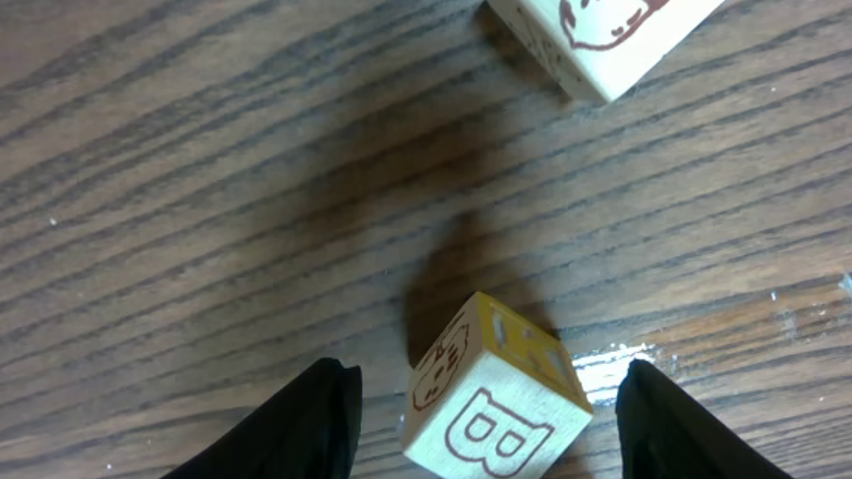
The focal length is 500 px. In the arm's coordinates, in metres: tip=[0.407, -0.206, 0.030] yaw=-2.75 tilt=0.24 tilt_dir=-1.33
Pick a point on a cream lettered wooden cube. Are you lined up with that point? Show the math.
Cream lettered wooden cube: at (498, 415)
Going straight down, the gripper lands at: (466, 375)
Gap right in the picture ≈ 0.007 m
Gap up in the picture ≈ -0.009 m
Picture right, in the arm's axes = (cos(yaw), sin(yaw)) = (cos(-2.75), sin(-2.75)) = (-0.924, -0.382)
Picture up, in the arm's axes = (-sin(yaw), cos(yaw)) = (0.382, -0.924)
Move = gap right × picture right + gap up × picture up = 0.007 × (-0.924, -0.382) + (-0.009) × (0.382, -0.924) = (-0.010, 0.006) m
New position = tip + move = (0.407, -0.206) + (-0.010, 0.006) = (0.397, -0.200) m
Distance to move = √((-0.010)² + 0.006²) = 0.012 m
Lined up (within 0.02 m)? 0.012 < 0.02, so yes
